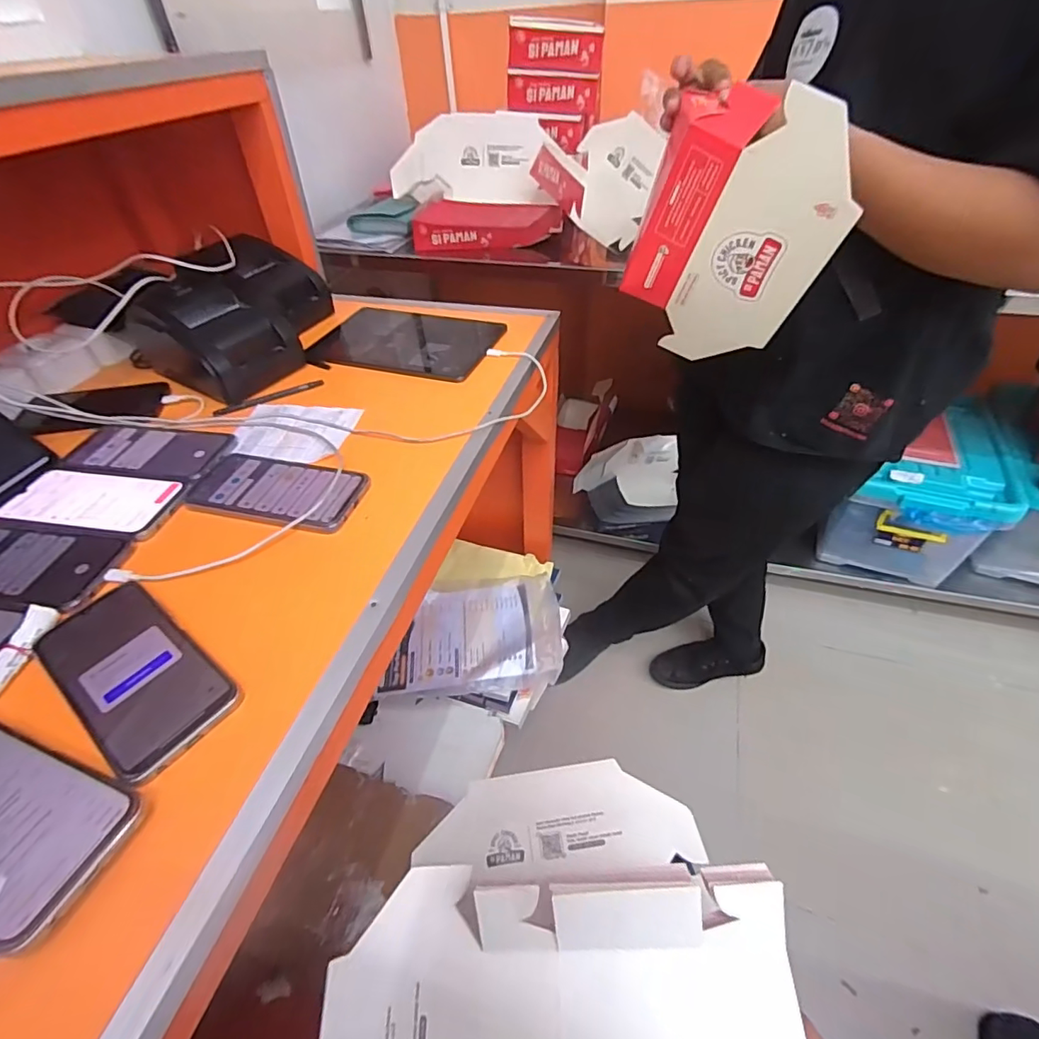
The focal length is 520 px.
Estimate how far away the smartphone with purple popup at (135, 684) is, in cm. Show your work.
Edge pixels: (78, 610), (188, 746)
Real size across the view ≈ 12.8 cm
Apparent size = √((188 - 78)² + (746 - 610)²) = 175 px
Distance from the camera = focal length × real size / apparent size = 520 × 12.8 / 175 = 38.0 cm
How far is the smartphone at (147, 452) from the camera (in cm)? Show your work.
Edge pixels: (73, 449), (219, 459)
Real size across the view ≈ 16.1 cm
Apparent size = √((219 - 73)² + (459 - 449)²) = 146 px
Distance from the camera = focal length × real size / apparent size = 520 × 16.1 / 146 = 57.3 cm
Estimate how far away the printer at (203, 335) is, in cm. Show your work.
Edge pixels: (138, 296), (283, 379)
Real size across the view ≈ 22.1 cm
Apparent size = √((283 - 138)² + (379 - 296)²) = 167 px
Distance from the camera = focal length × real size / apparent size = 520 × 22.1 / 167 = 68.8 cm
